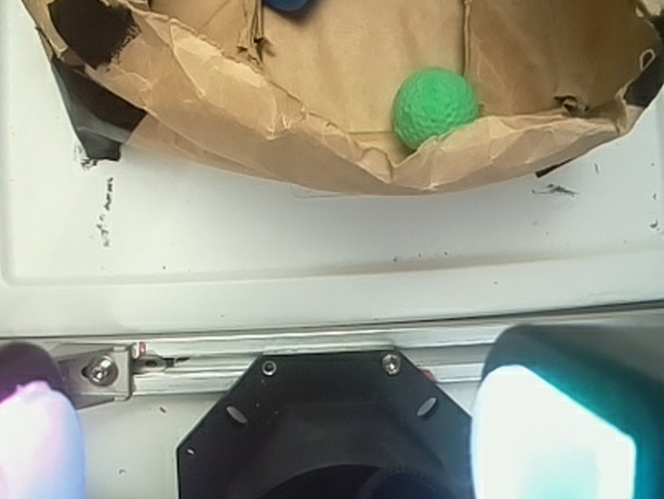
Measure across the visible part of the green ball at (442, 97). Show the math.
Actual span ≈ 4.0 cm
Opposite edges: (393, 122), (470, 84)
Span in the image = √((470 - 393)² + (122 - 84)²) = 86 px
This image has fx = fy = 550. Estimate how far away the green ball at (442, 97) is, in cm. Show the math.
Depth = focal length × actual span / span in the image = 550 × 4.0 / 86 = 25.6 cm
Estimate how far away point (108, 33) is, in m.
0.17
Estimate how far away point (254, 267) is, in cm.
28.9
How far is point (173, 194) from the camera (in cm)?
29.4
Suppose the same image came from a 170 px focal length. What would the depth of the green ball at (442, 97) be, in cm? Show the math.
Depth = focal length × actual span / span in the image = 170 × 4.0 / 86 = 7.9 cm
